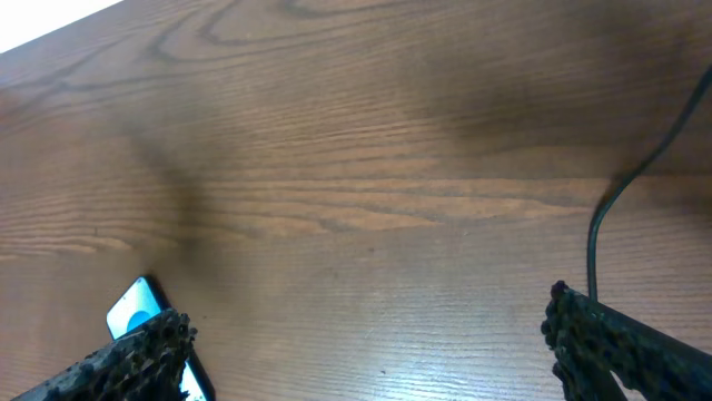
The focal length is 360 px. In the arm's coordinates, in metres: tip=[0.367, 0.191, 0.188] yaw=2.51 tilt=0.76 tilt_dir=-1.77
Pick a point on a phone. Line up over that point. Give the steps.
Phone: pixel (141, 302)
Going straight down, the gripper lands at: (449, 305)
Error right in the image ≈ -0.311 m
Error up in the image ≈ -0.003 m
Image right, in the arm's axes = (cos(yaw), sin(yaw)) = (cos(2.51), sin(2.51)) = (-0.807, 0.590)
Image up, in the arm's axes = (-sin(yaw), cos(yaw)) = (-0.590, -0.807)
Move = error right × image right + error up × image up = -0.311 × (-0.807, 0.590) + (-0.003) × (-0.590, -0.807) = (0.253, -0.181) m
Goal = tip + move = (0.367, 0.191) + (0.253, -0.181) = (0.620, 0.010) m
Distance to move = √(0.253² + (-0.181)²) = 0.311 m
Lined up already (within 0.02 m)? 0.311 ≥ 0.02, so no
